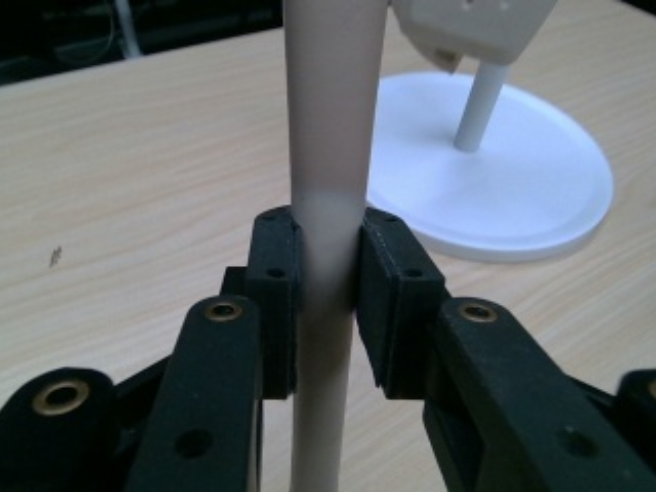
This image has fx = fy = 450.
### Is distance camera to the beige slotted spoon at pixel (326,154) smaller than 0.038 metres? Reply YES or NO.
NO

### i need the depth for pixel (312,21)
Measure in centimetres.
~7.2 centimetres

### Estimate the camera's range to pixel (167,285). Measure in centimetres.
~25.8 centimetres

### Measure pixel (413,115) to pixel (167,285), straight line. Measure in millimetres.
~239 millimetres

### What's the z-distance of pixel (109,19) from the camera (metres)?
~1.762 metres

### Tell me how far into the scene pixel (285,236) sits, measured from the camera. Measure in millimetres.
~94 millimetres

